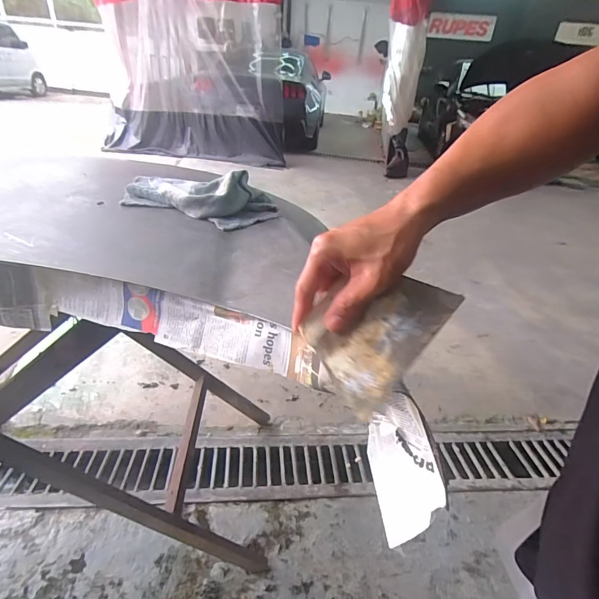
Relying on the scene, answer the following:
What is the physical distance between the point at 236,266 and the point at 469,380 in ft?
5.027

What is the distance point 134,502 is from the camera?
897 mm

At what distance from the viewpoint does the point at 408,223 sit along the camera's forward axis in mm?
321

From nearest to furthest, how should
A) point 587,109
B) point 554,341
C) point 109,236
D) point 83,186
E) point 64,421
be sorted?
point 587,109
point 109,236
point 83,186
point 64,421
point 554,341

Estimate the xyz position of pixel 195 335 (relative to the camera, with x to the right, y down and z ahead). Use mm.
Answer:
(-139, 48, 516)

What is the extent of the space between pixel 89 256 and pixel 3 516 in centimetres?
106.0

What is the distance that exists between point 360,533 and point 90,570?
0.748 metres

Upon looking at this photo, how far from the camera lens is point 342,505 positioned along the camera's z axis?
122.6 cm

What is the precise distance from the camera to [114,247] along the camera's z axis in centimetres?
58.1

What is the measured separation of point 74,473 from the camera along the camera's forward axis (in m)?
0.852

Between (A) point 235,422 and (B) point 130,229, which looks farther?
(A) point 235,422

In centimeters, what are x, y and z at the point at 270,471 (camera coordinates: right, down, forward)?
(-10.1, 60.1, 135.5)

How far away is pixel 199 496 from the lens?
1.223 metres

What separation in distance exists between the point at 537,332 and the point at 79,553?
7.538 feet

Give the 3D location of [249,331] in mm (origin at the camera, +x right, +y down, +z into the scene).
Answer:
(-63, 40, 487)

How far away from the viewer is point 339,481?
1341 mm

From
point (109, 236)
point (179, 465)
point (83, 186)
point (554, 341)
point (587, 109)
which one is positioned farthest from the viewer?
point (554, 341)

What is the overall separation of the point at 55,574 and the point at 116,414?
54.1 centimetres

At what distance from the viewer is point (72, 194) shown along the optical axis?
2.376ft

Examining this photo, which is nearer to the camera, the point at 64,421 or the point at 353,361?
the point at 353,361

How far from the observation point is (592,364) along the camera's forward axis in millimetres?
1946

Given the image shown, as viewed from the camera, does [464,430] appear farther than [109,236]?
Yes

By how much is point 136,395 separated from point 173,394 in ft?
0.456
